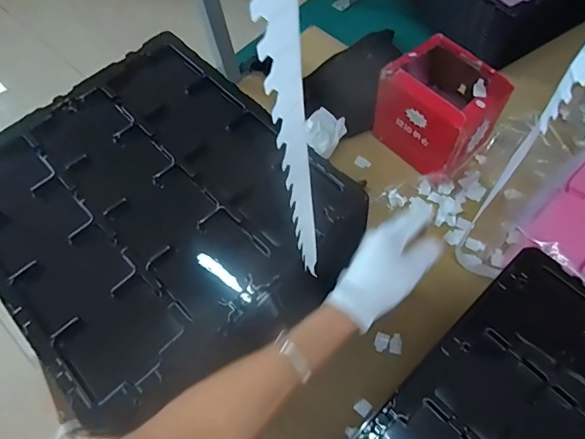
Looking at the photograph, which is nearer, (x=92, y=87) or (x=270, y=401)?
(x=270, y=401)

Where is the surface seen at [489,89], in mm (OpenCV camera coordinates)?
(271, -177, 593)

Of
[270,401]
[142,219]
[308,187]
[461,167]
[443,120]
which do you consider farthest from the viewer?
[461,167]

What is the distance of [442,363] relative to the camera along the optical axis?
46.1 cm

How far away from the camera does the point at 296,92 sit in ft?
0.80

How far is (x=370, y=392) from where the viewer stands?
581mm

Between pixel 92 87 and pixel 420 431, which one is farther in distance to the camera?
pixel 92 87

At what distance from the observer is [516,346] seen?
46.8 centimetres

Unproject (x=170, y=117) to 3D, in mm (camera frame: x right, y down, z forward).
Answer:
(-143, -121, 541)

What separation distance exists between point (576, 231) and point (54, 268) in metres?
0.60

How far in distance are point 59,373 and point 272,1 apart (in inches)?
14.58

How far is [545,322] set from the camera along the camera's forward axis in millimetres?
469

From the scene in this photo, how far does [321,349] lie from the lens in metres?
0.41

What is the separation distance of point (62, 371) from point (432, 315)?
1.451ft

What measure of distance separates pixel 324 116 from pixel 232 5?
5.947 feet

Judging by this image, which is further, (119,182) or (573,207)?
(573,207)

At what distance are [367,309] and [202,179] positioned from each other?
226 mm

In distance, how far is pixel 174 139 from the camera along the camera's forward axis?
0.52m

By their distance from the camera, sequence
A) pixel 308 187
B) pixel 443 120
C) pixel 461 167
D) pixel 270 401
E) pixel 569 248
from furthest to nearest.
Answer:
pixel 461 167, pixel 443 120, pixel 569 248, pixel 270 401, pixel 308 187

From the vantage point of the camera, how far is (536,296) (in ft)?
1.57

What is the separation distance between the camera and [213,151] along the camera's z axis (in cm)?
51.3

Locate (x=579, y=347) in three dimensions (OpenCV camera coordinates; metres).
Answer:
(0.308, 0.137, 0.454)

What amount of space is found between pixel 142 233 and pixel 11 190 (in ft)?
0.52
